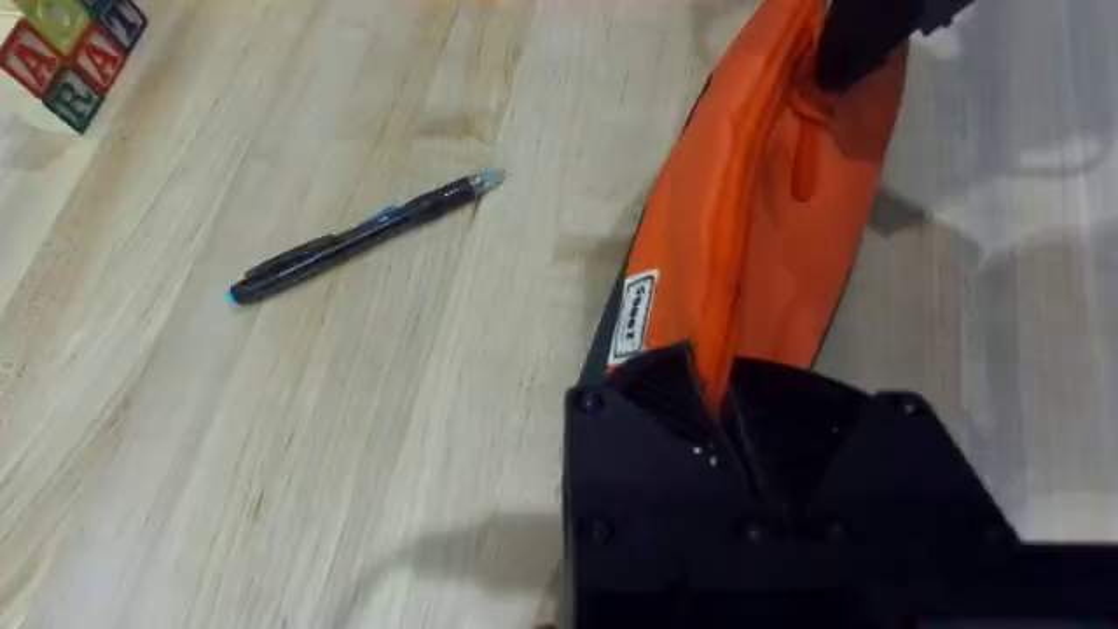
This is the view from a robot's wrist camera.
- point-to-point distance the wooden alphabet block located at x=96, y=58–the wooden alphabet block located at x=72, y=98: 0.030 metres
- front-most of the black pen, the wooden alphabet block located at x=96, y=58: The black pen
